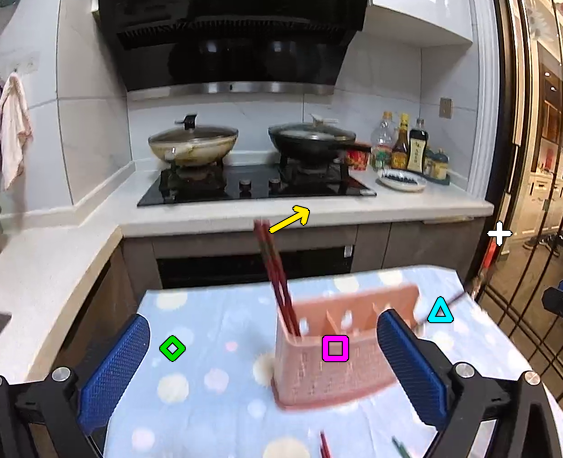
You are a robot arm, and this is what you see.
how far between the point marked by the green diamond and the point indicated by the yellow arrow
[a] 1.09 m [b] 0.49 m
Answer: [b]
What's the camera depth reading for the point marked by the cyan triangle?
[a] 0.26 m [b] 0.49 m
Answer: [b]
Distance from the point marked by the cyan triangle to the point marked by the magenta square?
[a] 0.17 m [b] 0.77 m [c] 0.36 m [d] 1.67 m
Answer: [c]
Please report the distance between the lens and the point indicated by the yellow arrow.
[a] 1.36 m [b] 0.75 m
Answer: [b]
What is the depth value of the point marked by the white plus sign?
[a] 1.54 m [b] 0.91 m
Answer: [b]
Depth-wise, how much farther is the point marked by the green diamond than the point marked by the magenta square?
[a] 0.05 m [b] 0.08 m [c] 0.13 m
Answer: [c]
